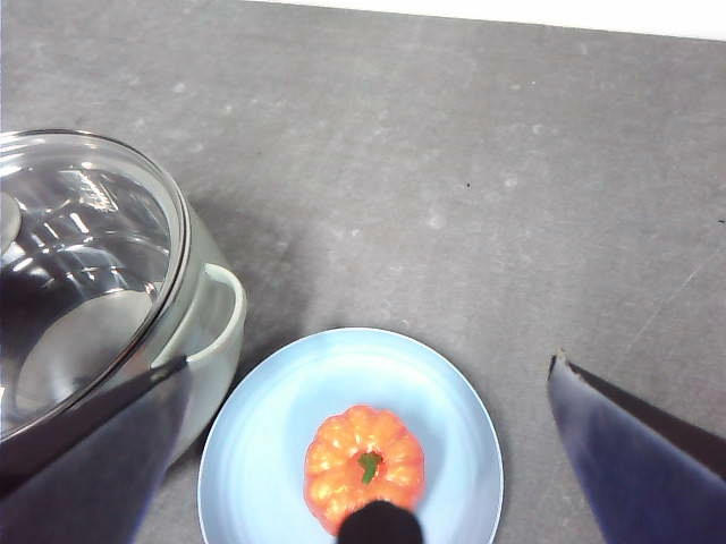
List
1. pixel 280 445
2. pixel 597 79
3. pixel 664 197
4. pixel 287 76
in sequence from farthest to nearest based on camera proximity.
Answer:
pixel 287 76 → pixel 597 79 → pixel 664 197 → pixel 280 445

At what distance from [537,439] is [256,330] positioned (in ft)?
0.760

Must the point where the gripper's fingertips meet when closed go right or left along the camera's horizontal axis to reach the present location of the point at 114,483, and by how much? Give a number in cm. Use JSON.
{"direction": "left", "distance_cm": 4.7}

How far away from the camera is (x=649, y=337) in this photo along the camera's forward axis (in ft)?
1.310

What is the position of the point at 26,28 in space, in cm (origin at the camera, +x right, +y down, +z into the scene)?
(-49.0, -34.3, 72.1)

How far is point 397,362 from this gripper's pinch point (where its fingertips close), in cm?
26.2

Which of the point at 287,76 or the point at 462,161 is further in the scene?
the point at 287,76

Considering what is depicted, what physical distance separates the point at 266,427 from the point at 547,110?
0.430m

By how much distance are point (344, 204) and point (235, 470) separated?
0.844 ft

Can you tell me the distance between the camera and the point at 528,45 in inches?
24.37

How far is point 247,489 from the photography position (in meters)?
0.352

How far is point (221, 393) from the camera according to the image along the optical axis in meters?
0.356

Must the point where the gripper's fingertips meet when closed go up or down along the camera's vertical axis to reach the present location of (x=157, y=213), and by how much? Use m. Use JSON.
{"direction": "up", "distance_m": 0.066}

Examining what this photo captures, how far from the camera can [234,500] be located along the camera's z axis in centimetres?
34.7

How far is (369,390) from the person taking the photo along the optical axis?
1.271ft

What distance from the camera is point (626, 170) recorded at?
496 millimetres

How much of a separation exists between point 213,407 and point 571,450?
11.23 inches

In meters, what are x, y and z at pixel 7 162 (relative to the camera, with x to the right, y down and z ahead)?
(-0.252, -0.075, 0.354)

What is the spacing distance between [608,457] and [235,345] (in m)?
0.292

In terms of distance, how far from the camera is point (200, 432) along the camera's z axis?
0.350 meters

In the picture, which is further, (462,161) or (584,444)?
(462,161)

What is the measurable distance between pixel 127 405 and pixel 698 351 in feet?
1.366

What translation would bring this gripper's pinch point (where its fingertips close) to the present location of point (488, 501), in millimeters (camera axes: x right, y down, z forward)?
(75, 123, 196)

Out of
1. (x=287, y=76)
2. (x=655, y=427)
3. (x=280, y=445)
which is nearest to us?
(x=655, y=427)

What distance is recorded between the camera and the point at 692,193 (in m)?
0.475

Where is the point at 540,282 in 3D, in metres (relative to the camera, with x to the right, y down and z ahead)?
(0.142, 0.010, 0.433)

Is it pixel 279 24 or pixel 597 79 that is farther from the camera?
pixel 279 24
